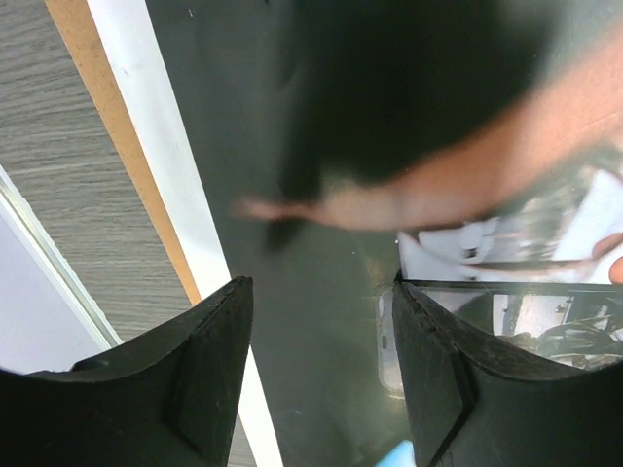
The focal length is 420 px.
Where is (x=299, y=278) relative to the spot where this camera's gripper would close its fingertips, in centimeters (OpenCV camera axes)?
(-0.8, -0.2, 1.0)

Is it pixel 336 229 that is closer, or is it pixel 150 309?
pixel 336 229

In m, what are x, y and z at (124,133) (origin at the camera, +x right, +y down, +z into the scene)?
(-0.062, -0.033, 0.141)

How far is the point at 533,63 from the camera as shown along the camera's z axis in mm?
97

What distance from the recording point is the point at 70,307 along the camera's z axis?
296 mm

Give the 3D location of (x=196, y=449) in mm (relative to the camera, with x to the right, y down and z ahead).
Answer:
(-24, 44, 86)

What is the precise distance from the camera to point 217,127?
0.13 metres

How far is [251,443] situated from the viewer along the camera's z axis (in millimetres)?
248

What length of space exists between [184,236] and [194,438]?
0.09 meters

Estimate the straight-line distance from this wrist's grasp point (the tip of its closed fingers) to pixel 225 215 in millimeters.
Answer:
43

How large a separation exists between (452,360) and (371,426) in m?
0.14

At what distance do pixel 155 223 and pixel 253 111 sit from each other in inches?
2.62

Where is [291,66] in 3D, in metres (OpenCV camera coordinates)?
(-0.005, -0.045, 0.113)

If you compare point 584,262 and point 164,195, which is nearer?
point 584,262

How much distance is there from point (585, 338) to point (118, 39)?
17.5 cm

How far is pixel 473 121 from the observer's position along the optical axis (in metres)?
0.11

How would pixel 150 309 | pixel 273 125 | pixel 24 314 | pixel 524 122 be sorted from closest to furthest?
pixel 524 122, pixel 273 125, pixel 150 309, pixel 24 314

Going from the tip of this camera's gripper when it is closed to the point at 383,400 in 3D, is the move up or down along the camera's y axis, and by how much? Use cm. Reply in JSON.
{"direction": "down", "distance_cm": 5.7}

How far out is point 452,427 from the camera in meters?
0.08

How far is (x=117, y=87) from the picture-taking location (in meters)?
0.13

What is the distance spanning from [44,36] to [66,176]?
0.05m

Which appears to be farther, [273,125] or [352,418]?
[352,418]

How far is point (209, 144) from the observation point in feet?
0.44

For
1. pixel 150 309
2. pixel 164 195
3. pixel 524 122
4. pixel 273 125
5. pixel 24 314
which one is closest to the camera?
pixel 524 122

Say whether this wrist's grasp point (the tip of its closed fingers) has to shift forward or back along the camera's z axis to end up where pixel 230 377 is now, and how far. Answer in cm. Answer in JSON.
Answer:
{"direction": "back", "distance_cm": 3.4}

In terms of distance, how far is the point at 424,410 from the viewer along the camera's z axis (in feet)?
0.33

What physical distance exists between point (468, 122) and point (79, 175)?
14.0 cm
